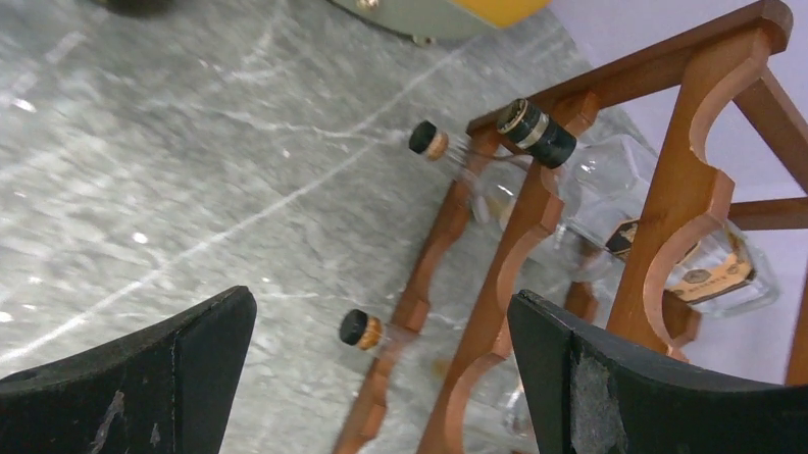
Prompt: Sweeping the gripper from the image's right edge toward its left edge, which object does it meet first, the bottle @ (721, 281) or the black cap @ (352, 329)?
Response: the bottle

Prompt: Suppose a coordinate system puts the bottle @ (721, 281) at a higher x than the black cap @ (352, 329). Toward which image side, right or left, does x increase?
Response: right

